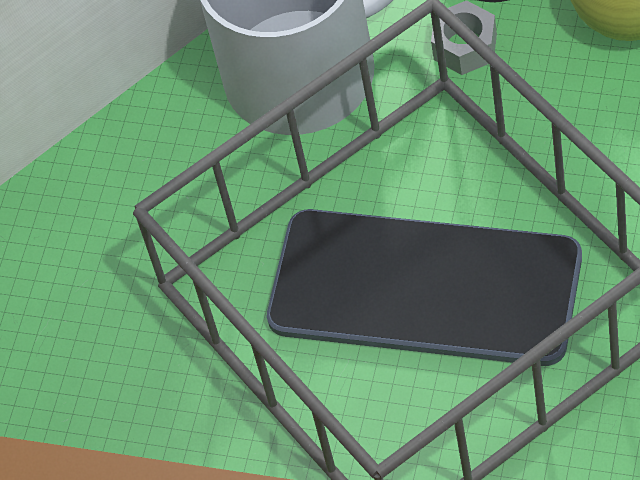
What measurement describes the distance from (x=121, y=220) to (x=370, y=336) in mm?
156

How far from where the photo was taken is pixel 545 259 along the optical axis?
1274mm

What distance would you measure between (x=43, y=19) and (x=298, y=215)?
16.3 cm

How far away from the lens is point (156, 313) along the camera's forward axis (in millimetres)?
1296

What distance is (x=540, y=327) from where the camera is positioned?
125.4 centimetres

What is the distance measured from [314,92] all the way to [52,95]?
0.499ft

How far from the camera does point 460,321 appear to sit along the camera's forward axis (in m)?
1.26

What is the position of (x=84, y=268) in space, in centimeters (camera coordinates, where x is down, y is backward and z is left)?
(1.5, -131.6, 12.2)

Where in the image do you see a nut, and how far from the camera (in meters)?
(461,52), 1.338 meters

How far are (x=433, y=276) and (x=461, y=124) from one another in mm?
99

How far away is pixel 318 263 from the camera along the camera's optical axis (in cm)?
129.0

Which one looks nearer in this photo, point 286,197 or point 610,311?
point 610,311

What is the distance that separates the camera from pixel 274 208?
4.314 feet

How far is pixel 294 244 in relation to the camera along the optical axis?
1.30 m

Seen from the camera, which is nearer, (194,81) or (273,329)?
(273,329)

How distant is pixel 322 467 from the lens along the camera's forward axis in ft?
4.04

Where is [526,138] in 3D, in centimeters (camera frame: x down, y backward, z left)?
(-5.3, -132.4, -10.7)

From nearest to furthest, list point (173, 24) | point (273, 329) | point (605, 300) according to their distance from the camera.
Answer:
1. point (605, 300)
2. point (273, 329)
3. point (173, 24)
